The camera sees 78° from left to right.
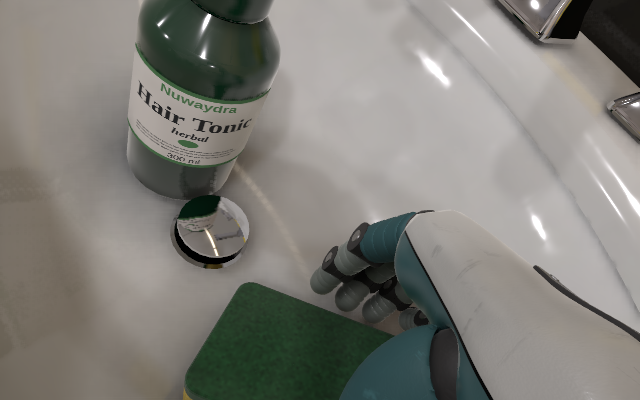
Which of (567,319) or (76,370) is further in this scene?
(76,370)

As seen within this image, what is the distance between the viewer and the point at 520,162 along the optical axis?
235 millimetres

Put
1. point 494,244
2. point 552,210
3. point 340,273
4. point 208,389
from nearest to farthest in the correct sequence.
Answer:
point 494,244, point 208,389, point 340,273, point 552,210

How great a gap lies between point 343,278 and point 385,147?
123 millimetres

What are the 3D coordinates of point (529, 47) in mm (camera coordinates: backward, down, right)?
(-237, -91, 125)

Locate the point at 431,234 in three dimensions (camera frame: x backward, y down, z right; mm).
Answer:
(-122, 11, 34)

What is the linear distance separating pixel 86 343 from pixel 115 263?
45 millimetres

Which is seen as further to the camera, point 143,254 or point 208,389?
point 143,254

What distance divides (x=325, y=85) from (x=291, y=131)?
1.73 inches

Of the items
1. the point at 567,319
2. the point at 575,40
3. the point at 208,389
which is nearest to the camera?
the point at 567,319

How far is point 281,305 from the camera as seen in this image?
0.20 metres

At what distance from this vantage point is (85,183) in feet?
0.74

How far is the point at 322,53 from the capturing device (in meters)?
0.30

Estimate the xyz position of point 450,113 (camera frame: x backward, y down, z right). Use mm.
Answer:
(-265, -58, 87)

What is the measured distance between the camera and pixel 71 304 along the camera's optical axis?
0.18m

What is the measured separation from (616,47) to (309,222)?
28.4 cm

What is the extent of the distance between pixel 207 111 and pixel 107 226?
0.292 feet

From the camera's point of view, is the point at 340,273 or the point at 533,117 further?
the point at 533,117

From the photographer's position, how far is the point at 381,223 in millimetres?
168

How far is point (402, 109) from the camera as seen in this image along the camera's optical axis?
0.28 meters

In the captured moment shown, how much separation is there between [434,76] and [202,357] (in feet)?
0.73

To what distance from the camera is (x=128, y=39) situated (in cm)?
27.5

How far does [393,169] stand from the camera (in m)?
0.28
